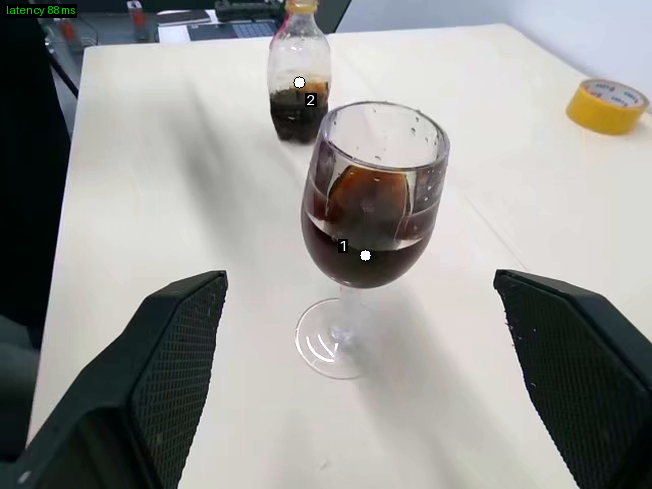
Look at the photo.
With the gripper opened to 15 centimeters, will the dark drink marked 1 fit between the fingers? Yes.
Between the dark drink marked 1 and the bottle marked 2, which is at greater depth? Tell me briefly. The bottle sits farther back.
